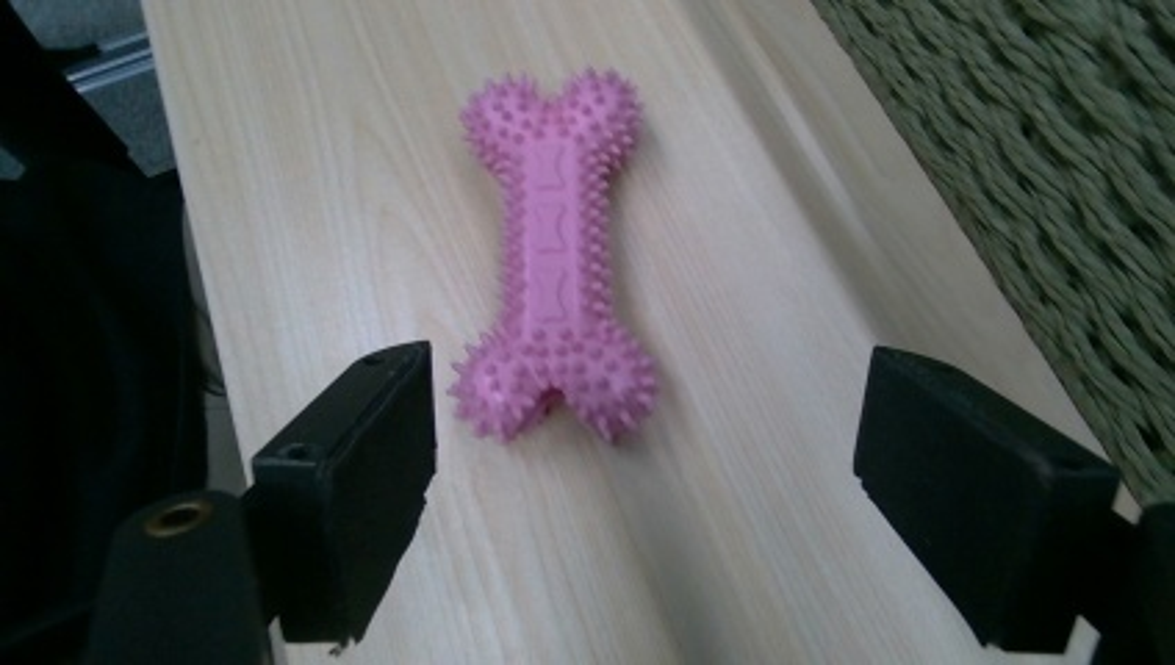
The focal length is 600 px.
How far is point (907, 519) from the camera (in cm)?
8.4
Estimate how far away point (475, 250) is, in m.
0.20
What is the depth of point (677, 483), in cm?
17.9
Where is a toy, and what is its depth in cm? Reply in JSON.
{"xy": [555, 308], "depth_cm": 16.7}
